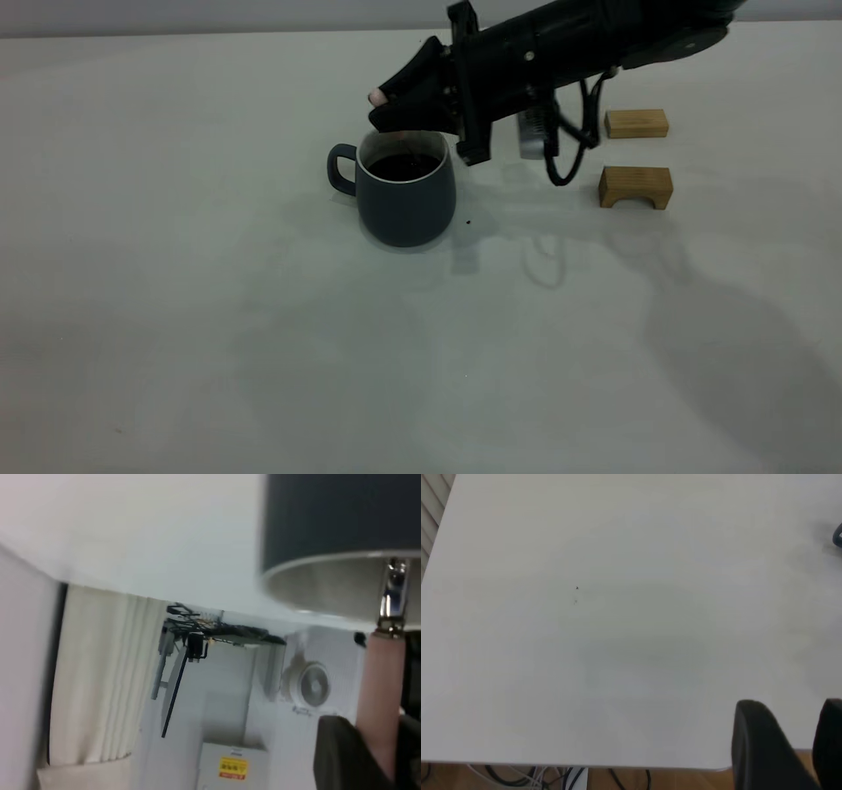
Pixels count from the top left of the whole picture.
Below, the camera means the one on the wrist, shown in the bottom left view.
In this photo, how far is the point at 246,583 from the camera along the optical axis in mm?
474

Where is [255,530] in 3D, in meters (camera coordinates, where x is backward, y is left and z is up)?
(-0.312, -0.037, 0.081)

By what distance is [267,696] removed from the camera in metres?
3.20

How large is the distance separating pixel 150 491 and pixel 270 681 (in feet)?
9.84

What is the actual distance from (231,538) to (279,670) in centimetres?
285.6

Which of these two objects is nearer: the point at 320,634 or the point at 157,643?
the point at 157,643

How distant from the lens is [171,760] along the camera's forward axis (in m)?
3.24

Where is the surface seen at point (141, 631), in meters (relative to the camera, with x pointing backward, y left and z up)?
(-0.817, 0.135, 0.009)

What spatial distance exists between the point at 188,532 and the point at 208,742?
303.9cm

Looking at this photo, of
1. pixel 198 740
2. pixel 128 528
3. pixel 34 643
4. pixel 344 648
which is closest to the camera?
pixel 128 528

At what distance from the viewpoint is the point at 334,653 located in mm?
2902

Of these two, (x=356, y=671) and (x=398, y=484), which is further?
(x=356, y=671)

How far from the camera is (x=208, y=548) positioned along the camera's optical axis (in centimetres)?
37.0

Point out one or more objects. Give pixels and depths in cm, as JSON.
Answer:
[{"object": "pink spoon", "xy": [380, 705], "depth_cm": 12.1}]

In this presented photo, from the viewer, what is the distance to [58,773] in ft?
2.44

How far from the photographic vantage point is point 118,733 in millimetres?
806

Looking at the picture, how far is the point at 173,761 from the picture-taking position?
10.620 ft

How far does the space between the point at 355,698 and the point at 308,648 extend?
49.3cm
